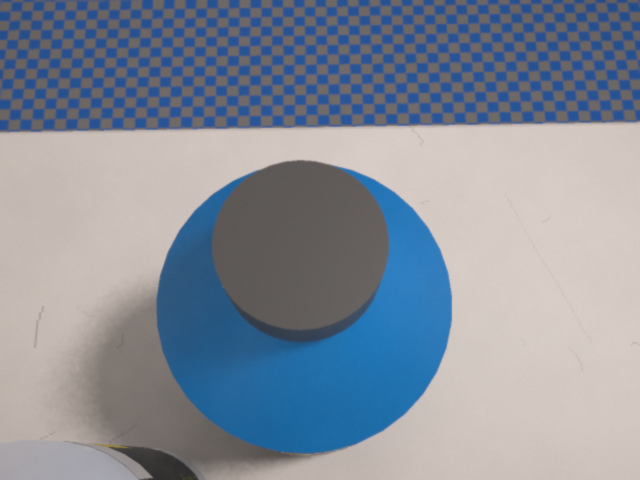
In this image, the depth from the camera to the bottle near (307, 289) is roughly 4.7 inches.
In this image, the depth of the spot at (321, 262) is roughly 4.8 inches.
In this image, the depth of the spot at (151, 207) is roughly 11.1 inches.
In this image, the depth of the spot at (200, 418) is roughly 10.2 inches.
